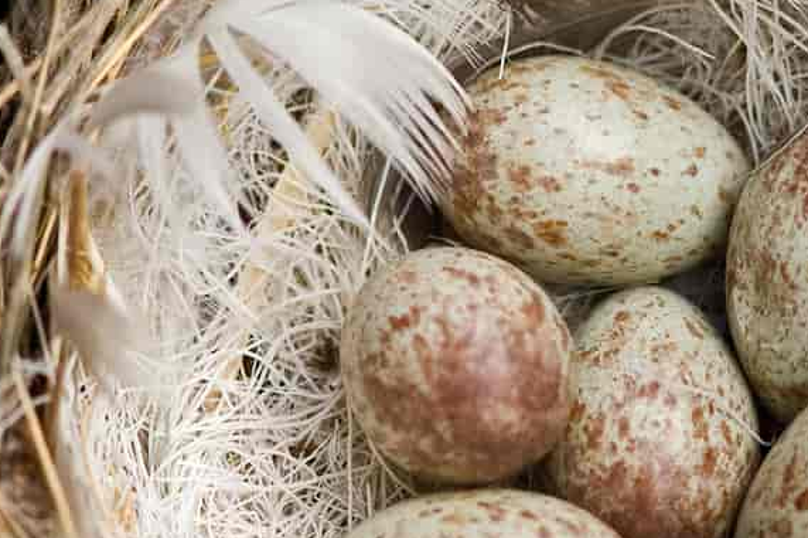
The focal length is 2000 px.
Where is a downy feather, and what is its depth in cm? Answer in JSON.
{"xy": [324, 63], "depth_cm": 13.5}
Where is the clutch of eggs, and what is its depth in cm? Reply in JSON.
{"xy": [661, 428], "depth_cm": 13.8}
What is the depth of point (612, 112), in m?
0.144
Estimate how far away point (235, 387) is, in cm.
14.2
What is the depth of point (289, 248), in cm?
14.1
